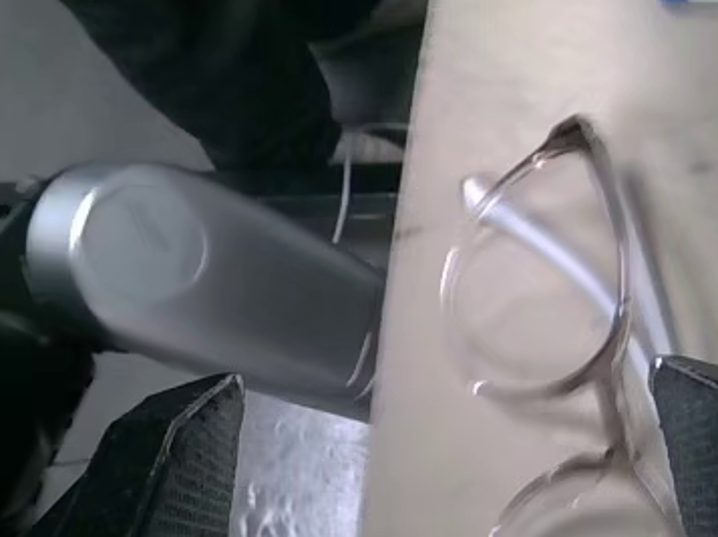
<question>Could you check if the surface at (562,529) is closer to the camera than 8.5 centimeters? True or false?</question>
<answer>False</answer>
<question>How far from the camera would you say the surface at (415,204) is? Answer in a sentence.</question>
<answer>The distance between the lens and the surface at (415,204) is 20.4 centimeters.</answer>
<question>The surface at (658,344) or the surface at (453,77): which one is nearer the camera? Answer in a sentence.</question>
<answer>Looking at the surface at (658,344) and the surface at (453,77), the camera sits closer to the surface at (658,344).</answer>
